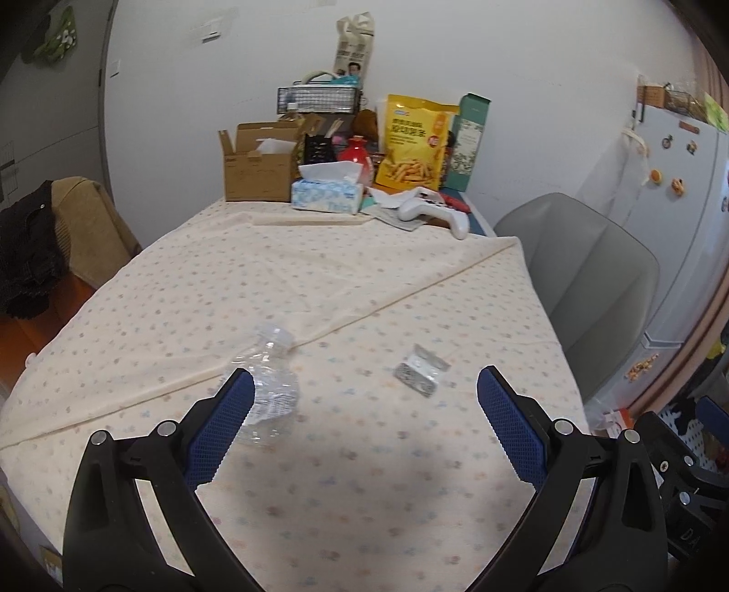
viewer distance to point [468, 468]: 19.2 cm
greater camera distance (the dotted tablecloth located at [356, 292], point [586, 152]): point [586, 152]
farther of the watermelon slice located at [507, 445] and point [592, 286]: watermelon slice not visible
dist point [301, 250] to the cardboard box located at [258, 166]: 27.8 cm
